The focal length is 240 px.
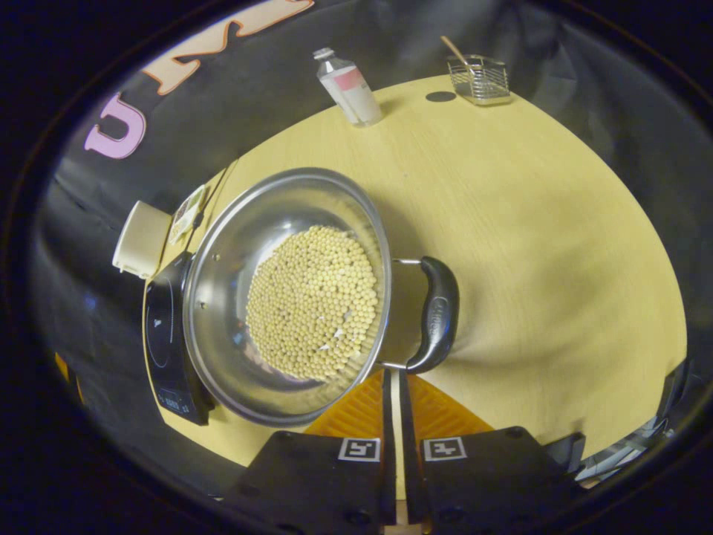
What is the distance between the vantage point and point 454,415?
0.079 m

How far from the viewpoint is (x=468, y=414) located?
0.078m

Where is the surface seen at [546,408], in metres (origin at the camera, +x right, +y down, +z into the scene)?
(0.170, 0.151, 0.130)

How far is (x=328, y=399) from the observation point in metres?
0.184

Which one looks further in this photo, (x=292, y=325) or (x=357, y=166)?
(x=357, y=166)

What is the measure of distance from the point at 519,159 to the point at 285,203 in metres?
0.306

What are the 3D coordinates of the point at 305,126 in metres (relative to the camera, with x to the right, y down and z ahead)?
(-0.134, -0.372, 0.463)

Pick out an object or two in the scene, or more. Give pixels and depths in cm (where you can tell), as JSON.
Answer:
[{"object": "pot", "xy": [228, 245], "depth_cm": 29.9}, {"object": "cooktop", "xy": [165, 334]}]

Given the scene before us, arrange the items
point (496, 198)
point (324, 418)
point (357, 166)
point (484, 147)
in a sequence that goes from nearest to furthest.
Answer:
point (324, 418) → point (496, 198) → point (484, 147) → point (357, 166)

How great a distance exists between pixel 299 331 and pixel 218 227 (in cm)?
19.2

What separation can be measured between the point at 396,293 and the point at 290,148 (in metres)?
0.420

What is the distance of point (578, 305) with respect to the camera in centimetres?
15.1

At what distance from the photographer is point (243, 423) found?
0.265 metres

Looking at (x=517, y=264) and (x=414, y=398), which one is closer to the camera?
(x=414, y=398)

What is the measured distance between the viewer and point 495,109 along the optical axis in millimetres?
270

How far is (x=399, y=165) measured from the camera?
29.8 centimetres

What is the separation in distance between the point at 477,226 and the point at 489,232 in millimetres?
15

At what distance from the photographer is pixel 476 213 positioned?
22.9 cm
